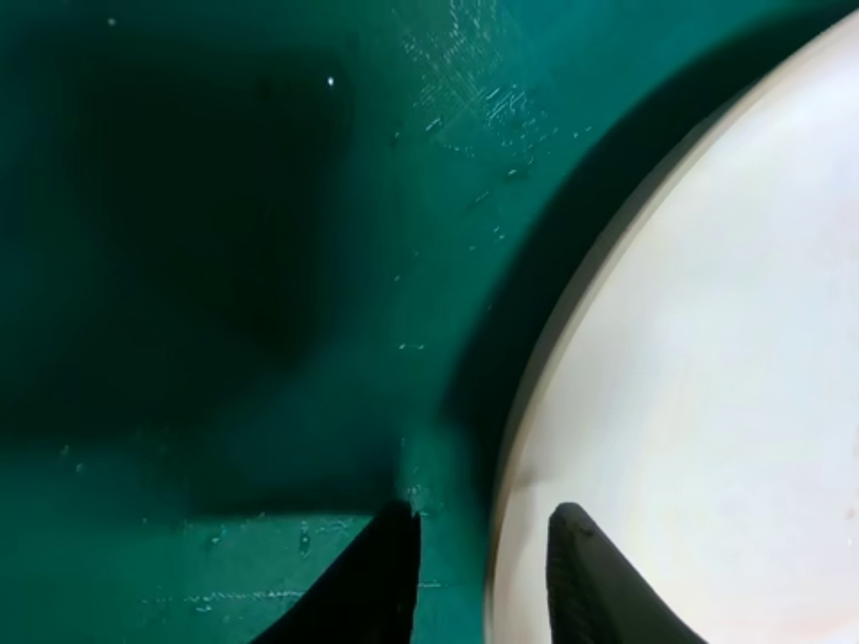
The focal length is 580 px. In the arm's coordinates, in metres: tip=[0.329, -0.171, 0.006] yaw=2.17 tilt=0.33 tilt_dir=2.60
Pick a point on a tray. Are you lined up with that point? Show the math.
Tray: pixel (732, 358)
Spot straight below the gripper: (462, 494)
Offset right in the image ~ 0.050 m
Offset up in the image ~ 0.022 m
Image right, in the arm's axes = (cos(yaw), sin(yaw)) = (cos(2.17), sin(2.17)) = (-0.564, 0.826)
Image up, in the arm's axes = (-sin(yaw), cos(yaw)) = (-0.826, -0.564)
Move = offset right * image right + offset up * image up = 0.050 * (-0.564, 0.826) + 0.022 * (-0.826, -0.564) = (-0.046, 0.029) m
Target = tip + move = (0.329, -0.171) + (-0.046, 0.029) = (0.283, -0.142) m
Distance to move = sqrt((-0.046)**2 + 0.029**2) = 0.054 m
Lined up (within 0.02 m)? 0.054 >= 0.02, so no
